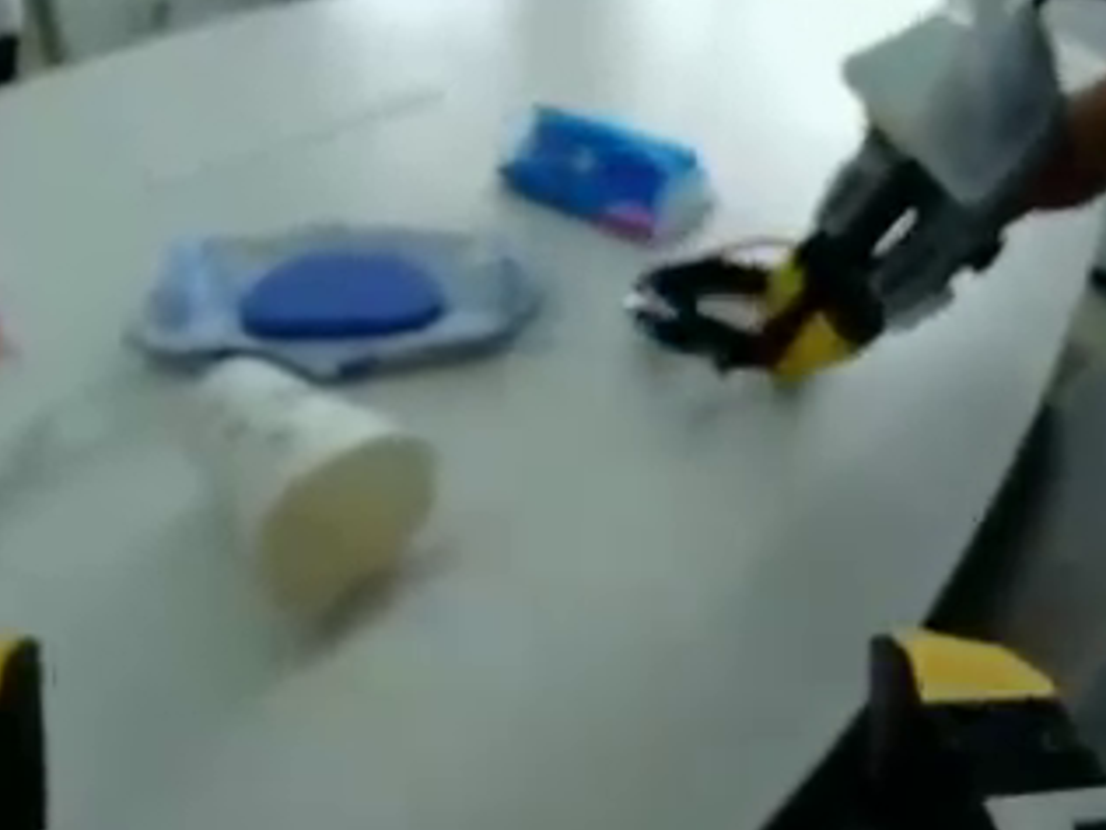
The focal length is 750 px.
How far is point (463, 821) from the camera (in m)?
0.185
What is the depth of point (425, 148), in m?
0.577
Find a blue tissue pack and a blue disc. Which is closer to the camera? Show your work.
Blue tissue pack: at (631, 180), depth ~ 47.2 cm
Blue disc: at (334, 292), depth ~ 38.9 cm
Depths: 38.9 < 47.2
Closer to the camera: blue disc
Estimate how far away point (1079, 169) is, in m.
0.216
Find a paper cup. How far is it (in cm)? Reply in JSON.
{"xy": [320, 478], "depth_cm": 22.4}
